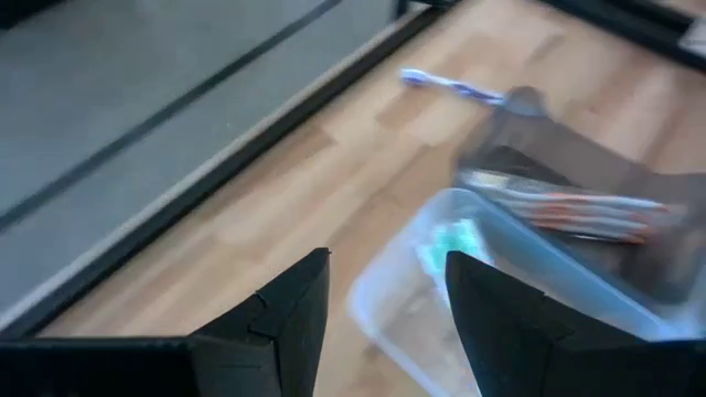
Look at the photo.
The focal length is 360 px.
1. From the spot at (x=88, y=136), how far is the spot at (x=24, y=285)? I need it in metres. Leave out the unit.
0.65
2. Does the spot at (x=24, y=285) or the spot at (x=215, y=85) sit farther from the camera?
spot at (x=215, y=85)
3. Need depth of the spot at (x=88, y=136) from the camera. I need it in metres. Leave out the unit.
1.53
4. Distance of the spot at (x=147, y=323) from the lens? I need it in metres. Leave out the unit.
0.33
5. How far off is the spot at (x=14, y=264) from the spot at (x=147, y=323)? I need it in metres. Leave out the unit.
1.39
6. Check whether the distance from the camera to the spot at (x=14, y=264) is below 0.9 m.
no
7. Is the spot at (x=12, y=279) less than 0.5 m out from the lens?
no
